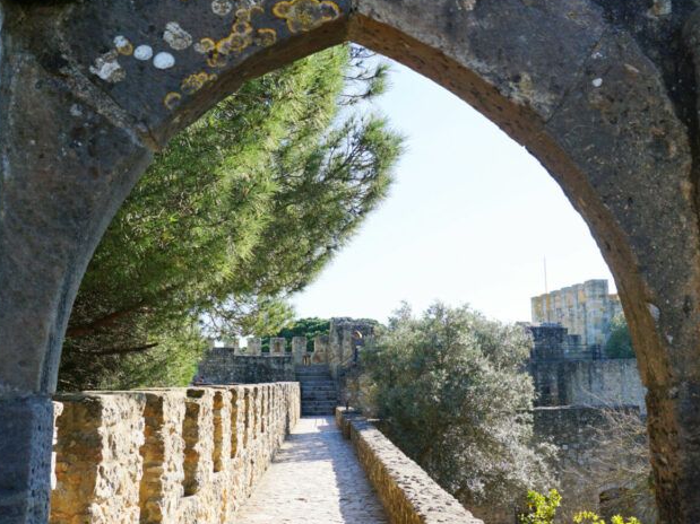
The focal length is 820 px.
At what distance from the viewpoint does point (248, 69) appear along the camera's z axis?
2.10 m

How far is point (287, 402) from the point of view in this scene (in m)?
18.4

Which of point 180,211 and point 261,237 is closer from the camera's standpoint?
point 180,211

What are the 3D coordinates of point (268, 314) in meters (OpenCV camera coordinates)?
(-1.01, 0.65, 10.15)

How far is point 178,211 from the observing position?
597 centimetres

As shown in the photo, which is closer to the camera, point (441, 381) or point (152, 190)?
point (152, 190)

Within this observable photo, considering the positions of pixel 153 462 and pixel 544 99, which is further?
pixel 153 462

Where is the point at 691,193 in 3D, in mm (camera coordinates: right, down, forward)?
(831, -167, 2015)

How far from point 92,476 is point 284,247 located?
6.44 m

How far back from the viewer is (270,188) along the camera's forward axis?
702 cm

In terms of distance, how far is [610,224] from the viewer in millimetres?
2027

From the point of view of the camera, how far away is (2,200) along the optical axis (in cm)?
186

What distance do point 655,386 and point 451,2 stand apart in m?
1.08

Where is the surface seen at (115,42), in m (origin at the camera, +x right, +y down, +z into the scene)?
(-0.57, -0.53, 1.96)

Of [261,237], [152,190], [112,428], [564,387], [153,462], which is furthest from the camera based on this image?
[564,387]

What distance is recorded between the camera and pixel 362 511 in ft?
27.5

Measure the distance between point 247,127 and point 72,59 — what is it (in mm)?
4003

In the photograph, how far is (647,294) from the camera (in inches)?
77.6

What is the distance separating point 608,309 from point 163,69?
27338mm

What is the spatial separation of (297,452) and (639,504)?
5.85 m

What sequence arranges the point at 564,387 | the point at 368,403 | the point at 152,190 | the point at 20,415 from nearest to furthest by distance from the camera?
the point at 20,415 < the point at 152,190 < the point at 368,403 < the point at 564,387

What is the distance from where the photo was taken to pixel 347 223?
10634mm

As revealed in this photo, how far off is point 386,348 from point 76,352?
361 inches
